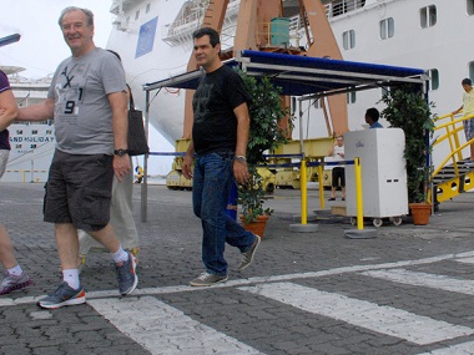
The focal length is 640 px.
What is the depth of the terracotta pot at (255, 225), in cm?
777.7
